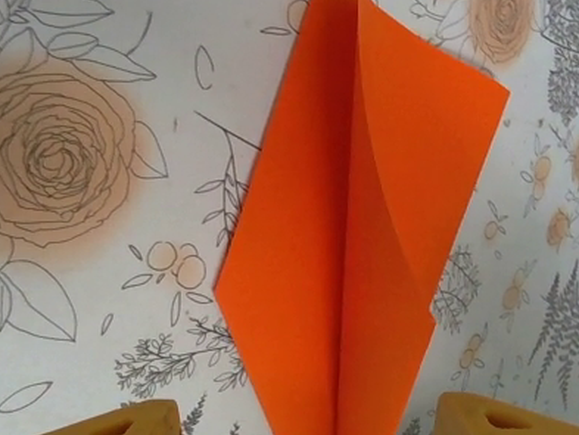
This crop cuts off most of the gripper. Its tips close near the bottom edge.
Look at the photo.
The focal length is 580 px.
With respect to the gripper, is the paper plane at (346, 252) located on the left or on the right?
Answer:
Right.
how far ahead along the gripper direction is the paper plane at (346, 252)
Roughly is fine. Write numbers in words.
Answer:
Nine centimetres.
